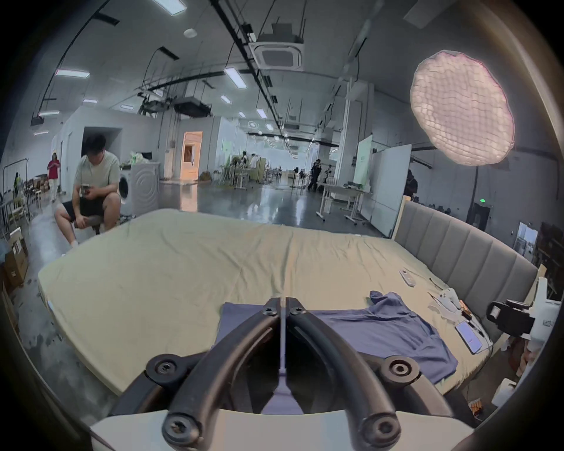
true distance the point at column 206, row 346 to the point at column 194, row 165: 7.77 m
true distance the point at column 312, row 134 to the point at column 185, row 133: 5.79 m
true distance the point at column 250, row 200 to the point at column 177, row 213: 3.11 m
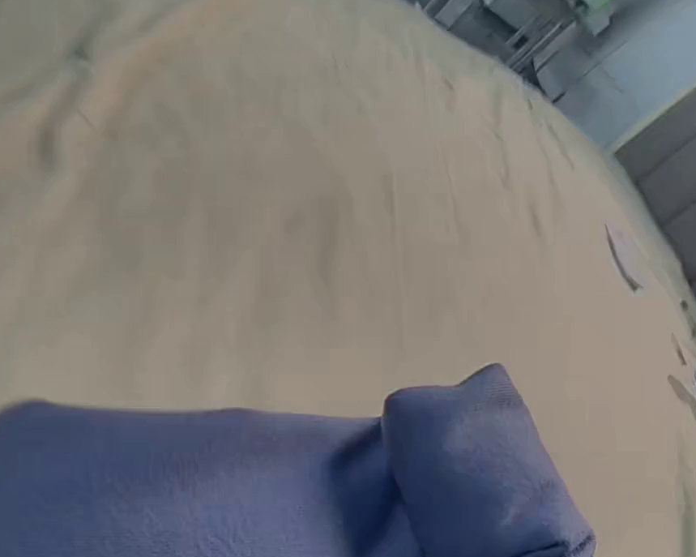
true distance the point at column 568, row 403 to the point at column 274, row 210: 0.22 m
true distance the point at column 139, row 203 to the point at column 472, row 188: 0.28 m
true distance the point at column 228, row 38 to the point at column 634, row 226: 0.66 m
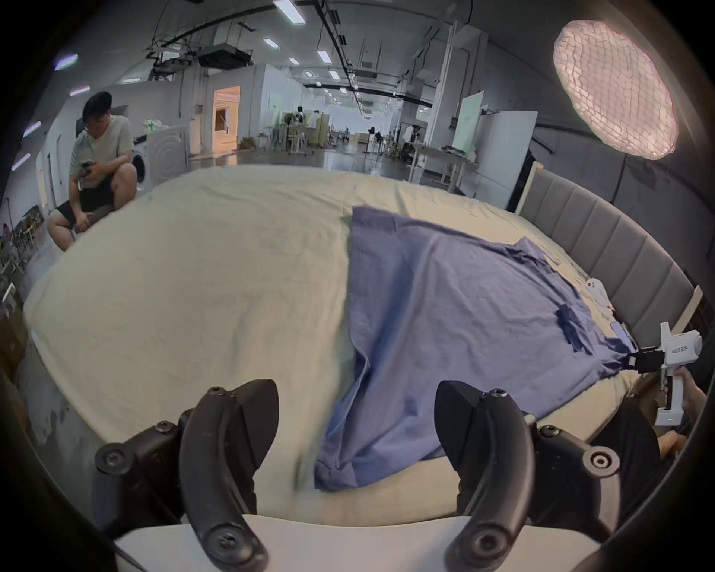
true distance the point at column 353, row 445 to the point at column 457, row 169: 4.41 m
true distance the point at column 205, row 159 to the point at column 500, row 376: 6.62 m
true distance the point at column 494, row 343 to the point at column 429, row 189: 0.90 m
